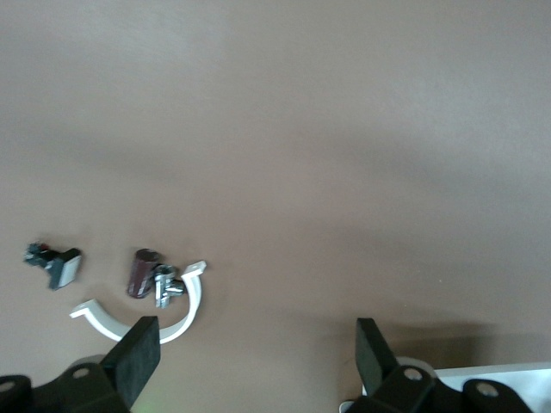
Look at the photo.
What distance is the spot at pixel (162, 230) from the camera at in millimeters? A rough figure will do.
433 millimeters.

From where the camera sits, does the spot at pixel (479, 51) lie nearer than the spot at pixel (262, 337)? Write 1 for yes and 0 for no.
1

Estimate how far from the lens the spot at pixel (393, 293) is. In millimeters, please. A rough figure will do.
467 millimeters.

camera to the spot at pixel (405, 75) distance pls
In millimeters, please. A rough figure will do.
368 millimeters.

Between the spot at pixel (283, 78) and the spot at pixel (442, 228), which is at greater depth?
The spot at pixel (442, 228).

